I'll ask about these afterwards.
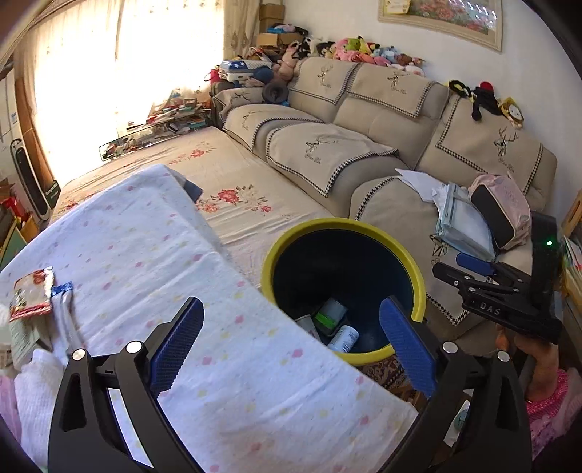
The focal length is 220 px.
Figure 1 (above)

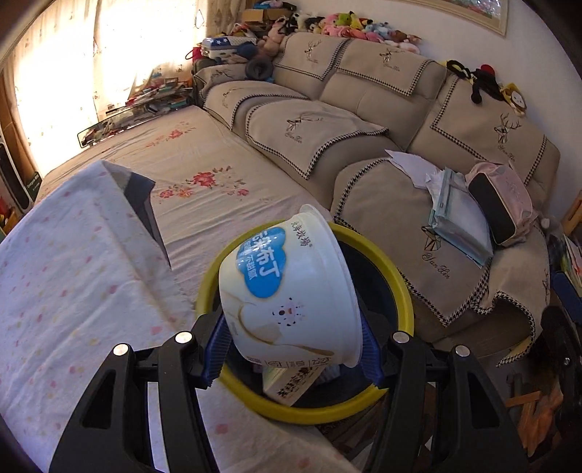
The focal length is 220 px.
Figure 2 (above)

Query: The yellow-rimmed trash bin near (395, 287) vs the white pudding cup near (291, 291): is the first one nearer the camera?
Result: no
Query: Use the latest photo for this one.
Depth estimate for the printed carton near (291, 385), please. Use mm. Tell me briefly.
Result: Around 169 millimetres.
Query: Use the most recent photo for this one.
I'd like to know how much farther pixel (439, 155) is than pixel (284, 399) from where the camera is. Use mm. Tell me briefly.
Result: 709 millimetres more distance.
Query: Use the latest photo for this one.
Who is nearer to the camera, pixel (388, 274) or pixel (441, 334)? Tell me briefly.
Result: Pretty sure it's pixel (388, 274).
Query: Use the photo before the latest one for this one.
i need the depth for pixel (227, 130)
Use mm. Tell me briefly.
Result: The depth is 1736 millimetres.
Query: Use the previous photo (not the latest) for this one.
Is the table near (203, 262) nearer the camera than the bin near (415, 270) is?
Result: yes
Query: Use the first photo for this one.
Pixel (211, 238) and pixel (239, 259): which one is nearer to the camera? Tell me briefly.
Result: Should be pixel (211, 238).
